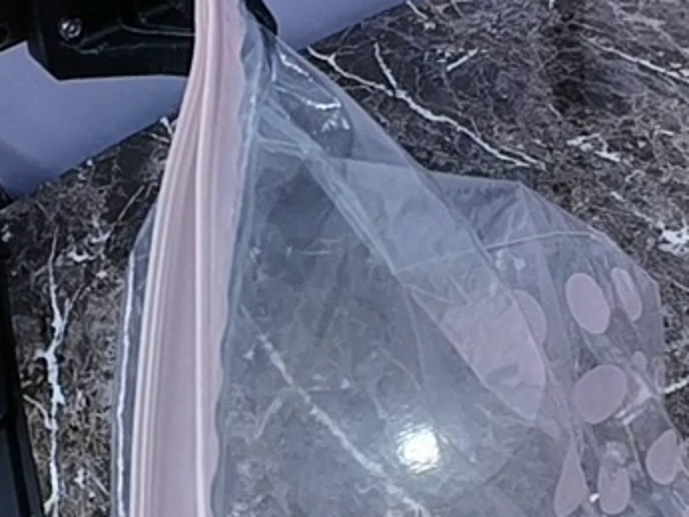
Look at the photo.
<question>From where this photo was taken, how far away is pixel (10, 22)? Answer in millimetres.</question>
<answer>186 millimetres or so.</answer>
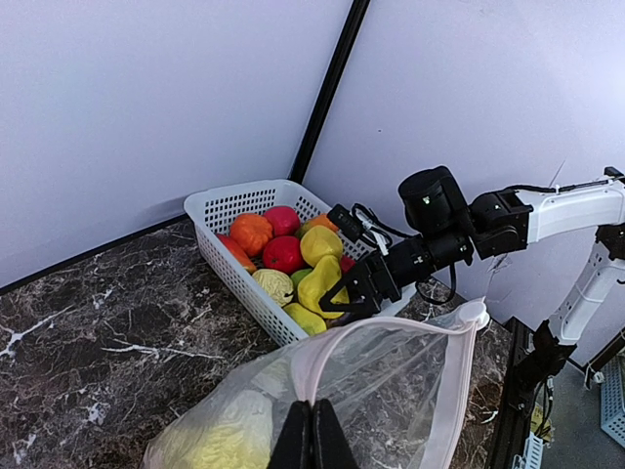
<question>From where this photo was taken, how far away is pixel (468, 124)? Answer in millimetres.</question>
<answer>675 millimetres or so.</answer>
